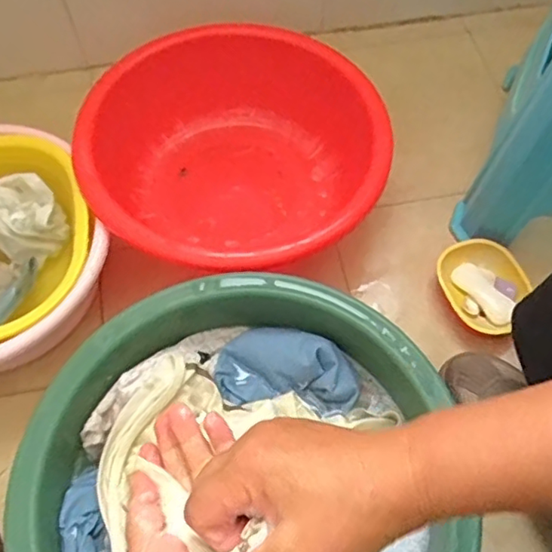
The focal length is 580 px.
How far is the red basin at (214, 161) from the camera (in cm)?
72.7
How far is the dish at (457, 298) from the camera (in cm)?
67.7
